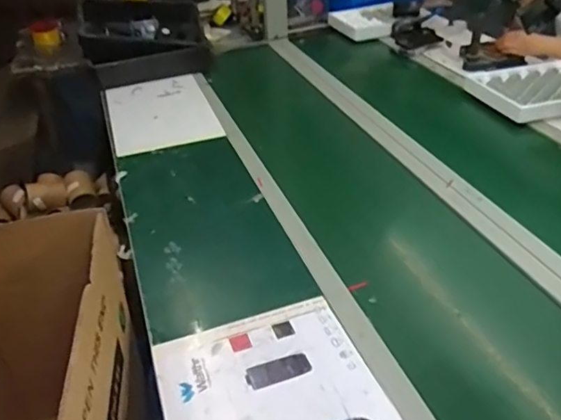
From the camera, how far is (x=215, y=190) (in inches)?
46.49

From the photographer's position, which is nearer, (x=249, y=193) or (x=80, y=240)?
(x=80, y=240)

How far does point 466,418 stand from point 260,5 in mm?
1495

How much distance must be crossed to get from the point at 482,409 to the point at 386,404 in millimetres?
456

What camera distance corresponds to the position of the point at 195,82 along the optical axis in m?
1.666

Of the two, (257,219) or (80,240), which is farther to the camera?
(257,219)

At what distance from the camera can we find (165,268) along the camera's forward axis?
1003 millimetres

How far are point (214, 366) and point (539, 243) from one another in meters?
0.643

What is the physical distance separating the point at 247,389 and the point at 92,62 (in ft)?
4.101

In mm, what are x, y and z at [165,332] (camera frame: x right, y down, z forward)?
(-187, 199, 883)

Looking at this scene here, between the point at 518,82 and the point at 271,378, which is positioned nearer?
the point at 271,378

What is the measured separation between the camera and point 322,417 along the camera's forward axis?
2.441 ft

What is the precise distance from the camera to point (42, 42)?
6.953 ft

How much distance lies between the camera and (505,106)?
133.0 cm

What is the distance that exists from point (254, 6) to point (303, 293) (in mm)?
1421

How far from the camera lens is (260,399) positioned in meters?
0.777

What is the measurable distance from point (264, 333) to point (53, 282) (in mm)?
343

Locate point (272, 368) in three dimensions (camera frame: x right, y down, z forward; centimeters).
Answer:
(-1.3, 23.4, 81.9)

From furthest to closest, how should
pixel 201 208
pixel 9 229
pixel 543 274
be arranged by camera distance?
pixel 201 208
pixel 543 274
pixel 9 229

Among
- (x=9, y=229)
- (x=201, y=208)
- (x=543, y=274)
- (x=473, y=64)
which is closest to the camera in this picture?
(x=9, y=229)

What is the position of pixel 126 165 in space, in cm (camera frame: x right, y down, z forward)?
(-37.6, -10.7, 129.5)

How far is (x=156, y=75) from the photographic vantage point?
1736mm

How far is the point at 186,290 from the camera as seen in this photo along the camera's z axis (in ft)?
3.172
